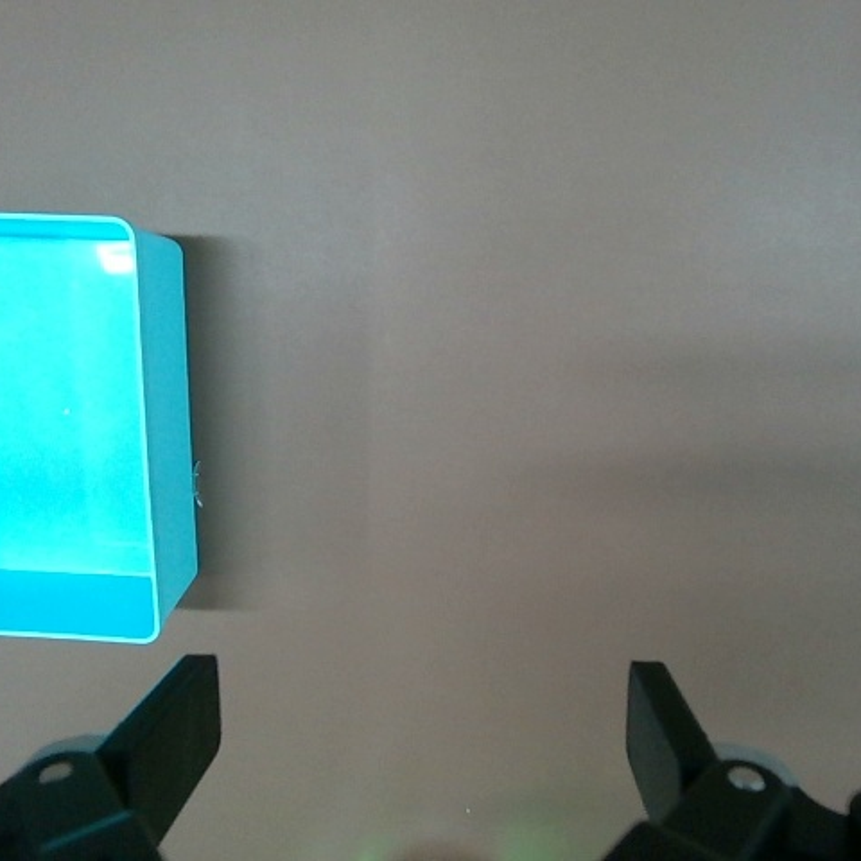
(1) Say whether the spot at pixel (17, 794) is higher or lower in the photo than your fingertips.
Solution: lower
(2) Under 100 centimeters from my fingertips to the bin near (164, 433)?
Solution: yes
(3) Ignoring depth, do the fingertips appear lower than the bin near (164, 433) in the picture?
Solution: yes
